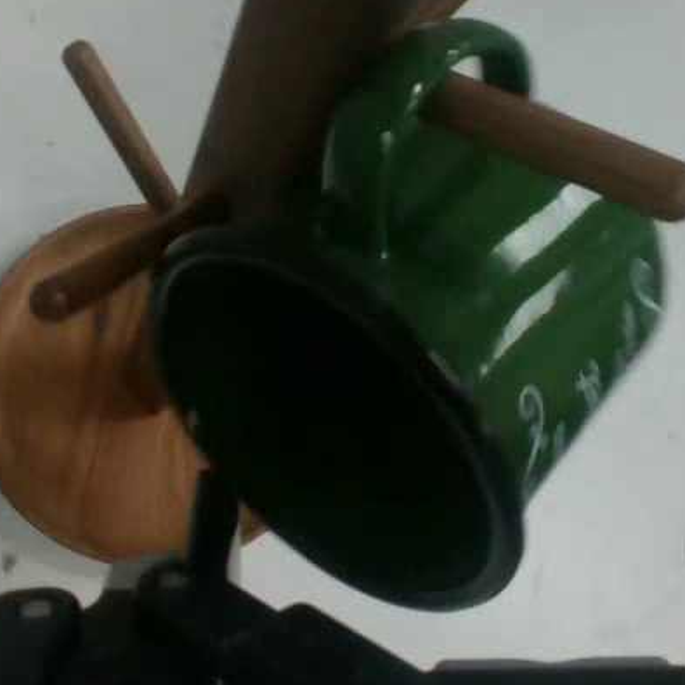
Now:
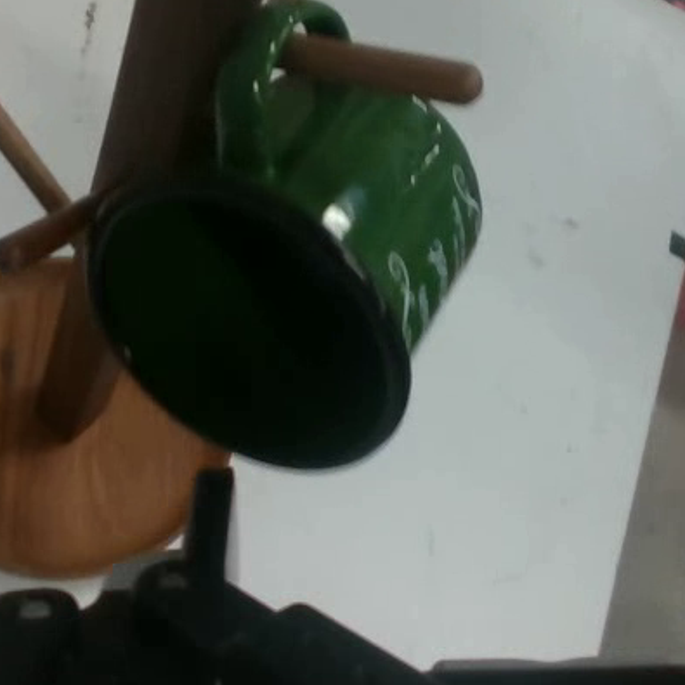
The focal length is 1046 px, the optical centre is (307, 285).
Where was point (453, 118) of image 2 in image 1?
[647, 84]
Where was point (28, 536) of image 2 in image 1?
[96, 513]
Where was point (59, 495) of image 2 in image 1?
[136, 471]
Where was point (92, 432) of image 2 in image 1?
hidden
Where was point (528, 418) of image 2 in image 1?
[674, 453]
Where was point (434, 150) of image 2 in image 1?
[609, 235]
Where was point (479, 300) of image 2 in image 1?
hidden
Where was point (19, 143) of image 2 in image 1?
[117, 111]
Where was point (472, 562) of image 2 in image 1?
[580, 610]
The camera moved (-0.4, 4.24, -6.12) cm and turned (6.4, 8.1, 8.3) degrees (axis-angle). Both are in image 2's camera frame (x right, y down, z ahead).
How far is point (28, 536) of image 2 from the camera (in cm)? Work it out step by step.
Match in image 1: (96, 513)
Lens distortion: small
With the camera's turn undone = (96, 513) rotated by (-6.4, -8.1, -8.3) degrees = (-26, 692)
Shift in y = 692 - 536 = 156 px
Pixels from centre = 692 - 285 = 407 px
Depth = (focal length · move down - pixels from centre · move ahead) / shift = (1046 · 4.24 - 407 · (-6.12)) / 156 = (4435.04 - (-2490.84)) / 156 = 6925.88 / 156 = 44.4 cm
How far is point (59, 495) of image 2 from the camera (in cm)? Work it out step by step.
Match in image 1: (136, 471)
Lens distortion: small
With the camera's turn undone = (136, 471) rotated by (-6.4, -8.1, -8.3) degrees = (12, 638)
Shift in y = 638 - 495 = 143 px
Pixels from centre = 638 - 285 = 353 px
Depth = (focal length · move down - pixels from centre · move ahead) / shift = (1046 · 4.24 - 353 · (-6.12)) / 143 = (4435.04 - (-2160.36)) / 143 = 6595.4 / 143 = 46.1 cm
